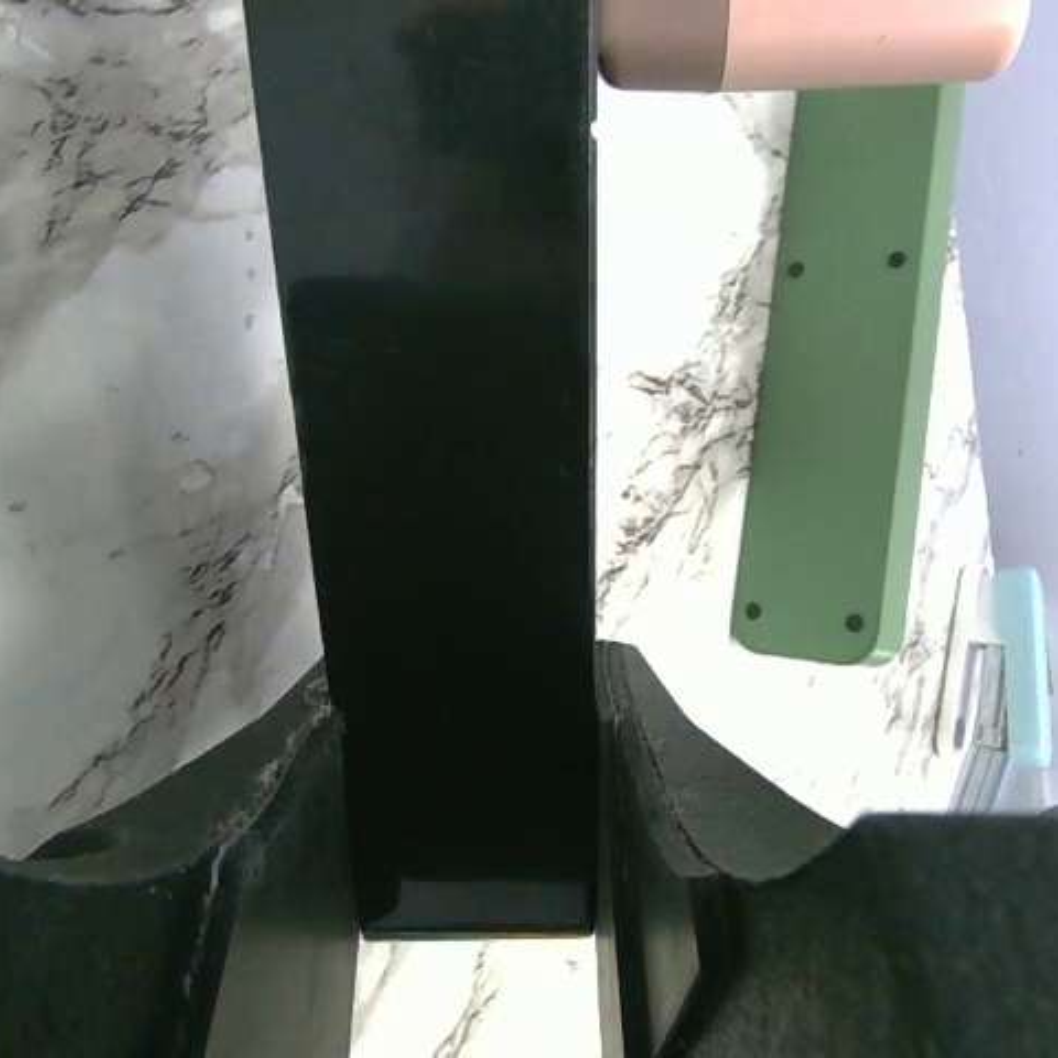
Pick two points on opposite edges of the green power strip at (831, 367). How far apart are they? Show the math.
Actual size ≈ 5.0 cm
Edges: (766, 360), (931, 378)
Size in the image = √((931 − 766)² + (378 − 360)²) = 166 px
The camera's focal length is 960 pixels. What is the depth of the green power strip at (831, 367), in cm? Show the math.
Distance from the camera = focal length × actual size / size in the image = 960 × 5.0 / 166 = 28.9 cm
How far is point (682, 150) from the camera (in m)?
0.262
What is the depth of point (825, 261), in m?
0.303
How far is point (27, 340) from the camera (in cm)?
13.0
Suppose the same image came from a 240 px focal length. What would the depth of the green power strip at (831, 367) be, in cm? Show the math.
Distance from the camera = focal length × actual size / size in the image = 240 × 5.0 / 166 = 7.2 cm
